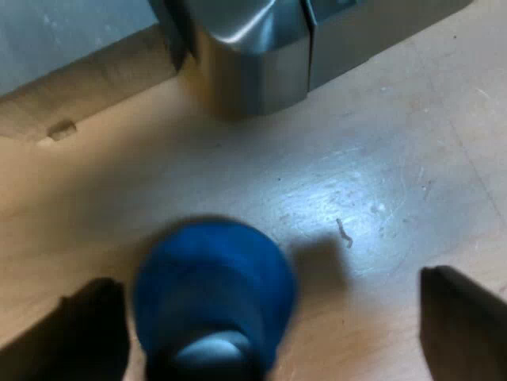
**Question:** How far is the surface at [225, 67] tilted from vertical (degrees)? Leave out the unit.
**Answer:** 13

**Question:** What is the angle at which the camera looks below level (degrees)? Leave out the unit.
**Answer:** 85

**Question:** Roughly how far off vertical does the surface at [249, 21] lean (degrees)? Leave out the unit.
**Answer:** 64

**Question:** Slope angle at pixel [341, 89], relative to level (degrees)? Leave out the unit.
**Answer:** 0

